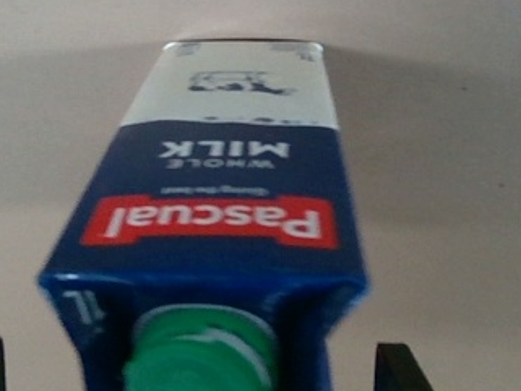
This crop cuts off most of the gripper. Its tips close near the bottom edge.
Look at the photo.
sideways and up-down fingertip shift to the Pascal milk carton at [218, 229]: 0.8 centimeters right, then 4.4 centimeters up.
